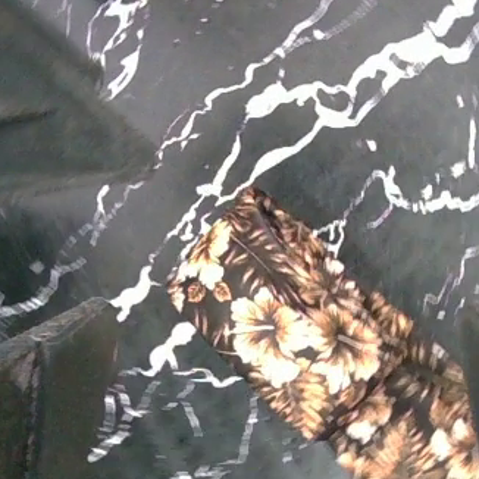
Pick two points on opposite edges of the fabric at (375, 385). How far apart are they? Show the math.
True span ≈ 5.3 cm
Opposite edges: (318, 440), (421, 341)
Span in pixels = √((421 - 318)² + (440 - 341)²) = 143 px
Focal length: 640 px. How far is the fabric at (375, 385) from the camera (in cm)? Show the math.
Distance = focal length × true span / span in pixels = 640 × 5.3 / 143 = 23.7 cm
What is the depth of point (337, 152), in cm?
27.2
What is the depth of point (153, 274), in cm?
29.9
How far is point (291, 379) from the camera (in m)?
0.218
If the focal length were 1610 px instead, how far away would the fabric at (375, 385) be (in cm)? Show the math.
Distance = focal length × true span / span in pixels = 1610 × 5.3 / 143 = 59.7 cm
